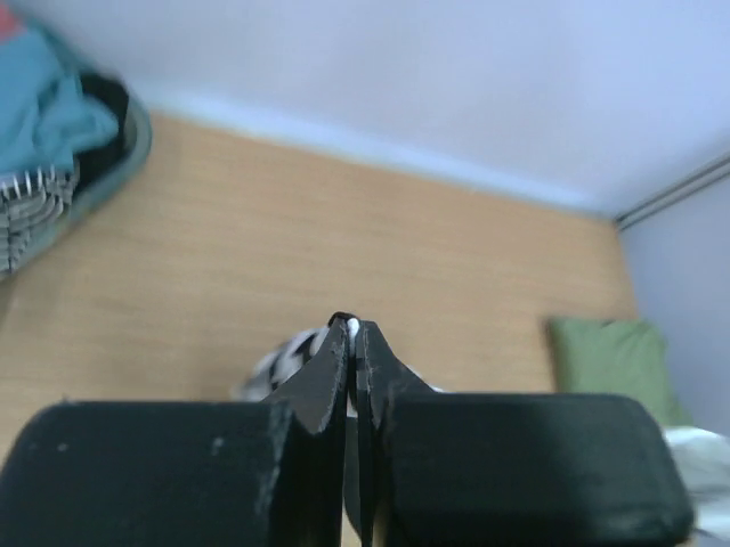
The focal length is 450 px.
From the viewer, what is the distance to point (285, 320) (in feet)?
1.813

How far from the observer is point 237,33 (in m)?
0.518

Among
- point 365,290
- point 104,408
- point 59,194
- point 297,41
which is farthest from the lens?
point 365,290

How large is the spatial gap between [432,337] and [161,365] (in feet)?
1.131

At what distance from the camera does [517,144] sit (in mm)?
704

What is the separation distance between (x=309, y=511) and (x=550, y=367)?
0.703 meters

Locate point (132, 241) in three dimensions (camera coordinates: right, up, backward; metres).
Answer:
(-0.271, 0.041, -0.518)

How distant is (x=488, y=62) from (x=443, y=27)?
0.265 ft

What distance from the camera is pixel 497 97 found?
614 millimetres

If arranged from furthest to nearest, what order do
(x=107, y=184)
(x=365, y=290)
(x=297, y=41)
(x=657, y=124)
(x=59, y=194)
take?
(x=657, y=124)
(x=365, y=290)
(x=297, y=41)
(x=107, y=184)
(x=59, y=194)

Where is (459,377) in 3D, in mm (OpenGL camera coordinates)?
(128, -140, -615)

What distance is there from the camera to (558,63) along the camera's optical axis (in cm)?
56.4

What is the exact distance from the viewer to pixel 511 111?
639 millimetres

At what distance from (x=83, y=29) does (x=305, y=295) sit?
40.2 cm

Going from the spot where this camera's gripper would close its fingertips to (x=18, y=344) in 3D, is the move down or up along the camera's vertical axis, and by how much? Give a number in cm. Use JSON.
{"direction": "down", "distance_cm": 5.0}

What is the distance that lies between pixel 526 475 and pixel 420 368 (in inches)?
22.86

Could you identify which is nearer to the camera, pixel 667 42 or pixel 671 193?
pixel 667 42

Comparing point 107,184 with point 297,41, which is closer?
point 107,184

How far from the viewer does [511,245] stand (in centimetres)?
74.8

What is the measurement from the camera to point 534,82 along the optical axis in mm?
592

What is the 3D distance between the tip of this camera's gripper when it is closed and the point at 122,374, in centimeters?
41.1

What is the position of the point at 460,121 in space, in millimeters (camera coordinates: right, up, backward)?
(138, 227, -656)

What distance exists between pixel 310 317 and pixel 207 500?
0.541m

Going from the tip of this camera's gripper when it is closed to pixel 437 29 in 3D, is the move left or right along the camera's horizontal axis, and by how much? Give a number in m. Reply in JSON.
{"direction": "right", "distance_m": 0.086}

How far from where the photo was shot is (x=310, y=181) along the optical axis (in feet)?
2.109

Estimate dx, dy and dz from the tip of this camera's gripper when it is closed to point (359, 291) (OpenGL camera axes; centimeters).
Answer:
(-0.5, -0.2, -45.7)
